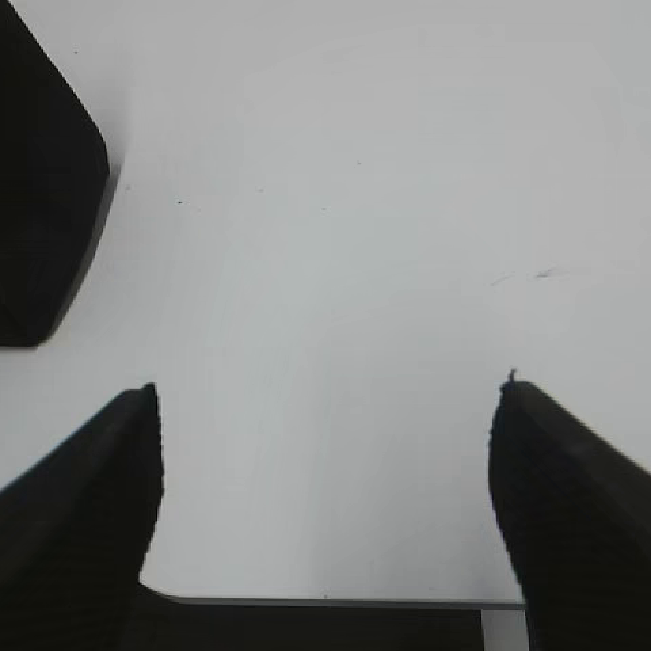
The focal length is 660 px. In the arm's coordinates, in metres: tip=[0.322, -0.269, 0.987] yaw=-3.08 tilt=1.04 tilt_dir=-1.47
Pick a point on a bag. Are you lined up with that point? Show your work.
Bag: pixel (3, 170)
Where the gripper would land, going straight down: (357, 633)
Error right in the picture ≈ -0.170 m
Error up in the picture ≈ 0.207 m
Picture right, in the arm's axes = (cos(yaw), sin(yaw)) = (cos(-3.08), sin(-3.08)) = (-0.998, -0.062)
Picture up, in the arm's axes = (-sin(yaw), cos(yaw)) = (0.062, -0.998)
Move = error right × picture right + error up × picture up = -0.170 × (-0.998, -0.062) + 0.207 × (0.062, -0.998) = (0.182, -0.196) m
New position = tip + move = (0.322, -0.269) + (0.182, -0.196) = (0.504, -0.465) m
Length of the move = √(0.182² + (-0.196)²) = 0.267 m
Lined up (within 0.02 m)? 0.267 ≥ 0.02, so no
